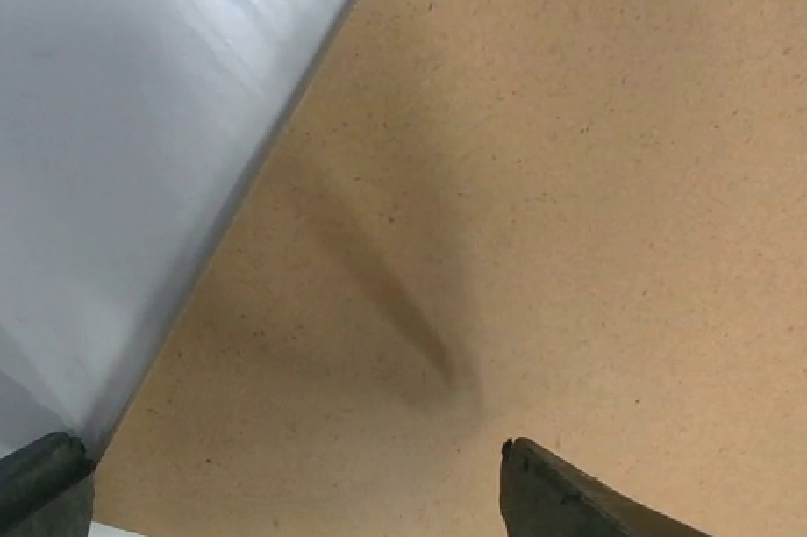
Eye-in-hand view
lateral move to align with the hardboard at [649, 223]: 7 centimeters to the right.
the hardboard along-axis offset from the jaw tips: 3 centimeters.
